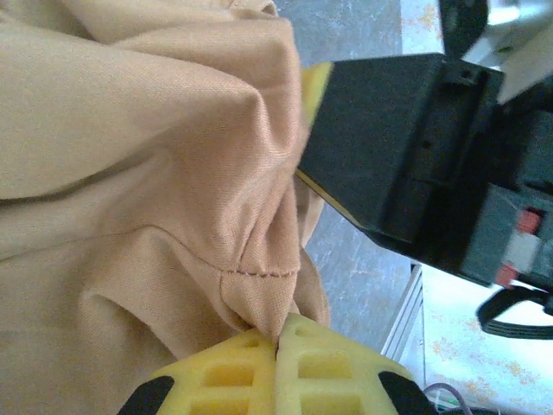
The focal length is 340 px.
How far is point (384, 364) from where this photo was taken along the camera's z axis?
0.07 m

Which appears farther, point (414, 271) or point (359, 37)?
point (414, 271)

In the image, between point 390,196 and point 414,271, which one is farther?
point 414,271

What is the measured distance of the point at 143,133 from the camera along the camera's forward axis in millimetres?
84

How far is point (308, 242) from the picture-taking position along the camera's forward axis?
9.96 inches

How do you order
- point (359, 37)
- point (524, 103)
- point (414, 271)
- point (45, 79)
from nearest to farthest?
point (45, 79) < point (524, 103) < point (359, 37) < point (414, 271)

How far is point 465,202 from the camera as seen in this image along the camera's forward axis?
9.5 centimetres

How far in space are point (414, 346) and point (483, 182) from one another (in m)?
0.60

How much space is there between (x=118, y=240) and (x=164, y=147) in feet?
0.12

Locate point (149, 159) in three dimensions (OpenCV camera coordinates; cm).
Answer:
(-3.6, -1.4, 10.0)

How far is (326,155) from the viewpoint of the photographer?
0.359 ft

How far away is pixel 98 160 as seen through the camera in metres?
0.09

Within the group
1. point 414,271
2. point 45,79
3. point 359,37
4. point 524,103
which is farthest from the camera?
point 414,271

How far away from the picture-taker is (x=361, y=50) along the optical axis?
315 millimetres

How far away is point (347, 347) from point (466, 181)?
0.06 meters

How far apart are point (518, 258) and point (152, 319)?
4.07 inches

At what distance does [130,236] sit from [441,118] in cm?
10.7

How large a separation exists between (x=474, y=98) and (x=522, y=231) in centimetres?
4.7

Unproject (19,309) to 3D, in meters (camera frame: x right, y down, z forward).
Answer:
(-0.077, 0.031, 0.102)

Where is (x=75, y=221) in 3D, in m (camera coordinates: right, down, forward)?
(-0.061, 0.004, 0.105)

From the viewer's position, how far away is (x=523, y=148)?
82 millimetres

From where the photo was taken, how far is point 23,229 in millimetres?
98

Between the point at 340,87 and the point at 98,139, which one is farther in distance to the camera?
the point at 340,87
